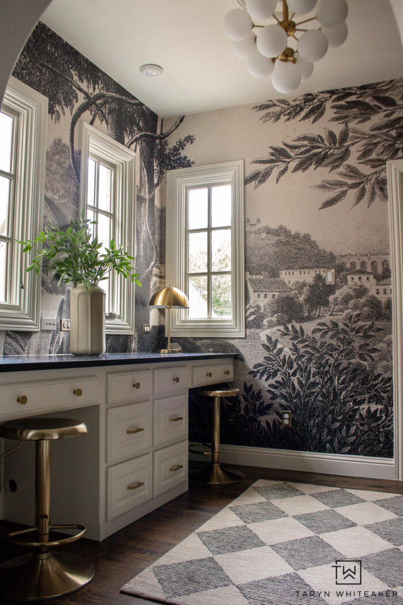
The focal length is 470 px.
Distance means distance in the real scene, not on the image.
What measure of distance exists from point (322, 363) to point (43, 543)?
7.39 feet

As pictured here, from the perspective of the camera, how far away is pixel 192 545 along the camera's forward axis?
206cm

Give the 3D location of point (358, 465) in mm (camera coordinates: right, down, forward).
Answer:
(1077, 1120, 3230)

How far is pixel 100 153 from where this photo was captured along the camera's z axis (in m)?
3.32

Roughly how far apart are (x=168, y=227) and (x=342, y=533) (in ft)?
8.78

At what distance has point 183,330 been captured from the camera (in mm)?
3891

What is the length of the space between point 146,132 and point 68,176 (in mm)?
1193

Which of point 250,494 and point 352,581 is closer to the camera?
point 352,581

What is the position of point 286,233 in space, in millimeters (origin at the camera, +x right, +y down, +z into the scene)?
(649, -527, 3572)

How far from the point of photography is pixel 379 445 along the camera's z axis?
321cm

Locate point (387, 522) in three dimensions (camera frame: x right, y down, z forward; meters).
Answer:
(0.93, 1.10, 2.35)

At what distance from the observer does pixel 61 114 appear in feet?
9.32

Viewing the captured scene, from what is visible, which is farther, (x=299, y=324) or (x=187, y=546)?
(x=299, y=324)

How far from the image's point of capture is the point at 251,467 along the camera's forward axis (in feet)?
11.4

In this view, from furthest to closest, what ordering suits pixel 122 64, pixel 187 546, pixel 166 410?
1. pixel 122 64
2. pixel 166 410
3. pixel 187 546

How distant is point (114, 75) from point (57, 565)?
305 cm

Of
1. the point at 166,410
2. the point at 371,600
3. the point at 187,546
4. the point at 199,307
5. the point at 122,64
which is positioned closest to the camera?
the point at 371,600

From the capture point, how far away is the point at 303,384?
3432mm

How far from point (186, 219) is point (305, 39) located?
1.95 m

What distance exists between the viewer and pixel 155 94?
3.64 meters

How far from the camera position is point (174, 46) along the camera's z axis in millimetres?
3029

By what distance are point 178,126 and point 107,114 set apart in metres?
0.85

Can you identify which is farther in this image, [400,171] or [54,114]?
[400,171]
